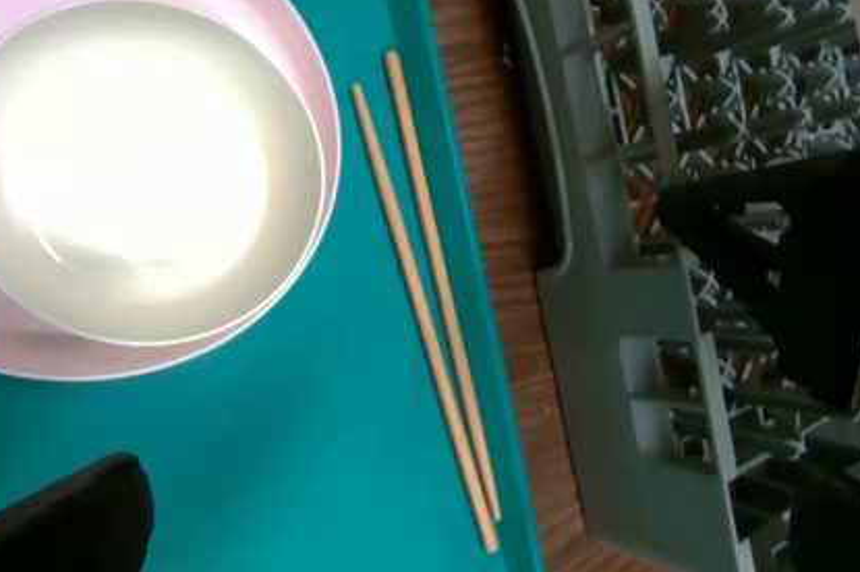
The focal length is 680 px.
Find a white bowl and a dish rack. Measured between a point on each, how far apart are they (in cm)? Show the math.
White bowl: at (135, 154), depth ≈ 26.6 cm
Dish rack: at (693, 71), depth ≈ 41.6 cm
Difference in the image plane ≈ 28.0 cm
Depth difference = 41.6 - 26.6 = 15.0 cm
Total distance = sqrt(difference in the image plane^2 + depth difference^2) = sqrt(28.0^2 + 15.0^2) = 31.8 cm
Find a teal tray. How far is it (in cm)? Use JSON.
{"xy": [284, 434], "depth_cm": 29.4}
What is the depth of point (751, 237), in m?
0.25
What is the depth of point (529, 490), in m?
0.34
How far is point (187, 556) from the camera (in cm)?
27.2
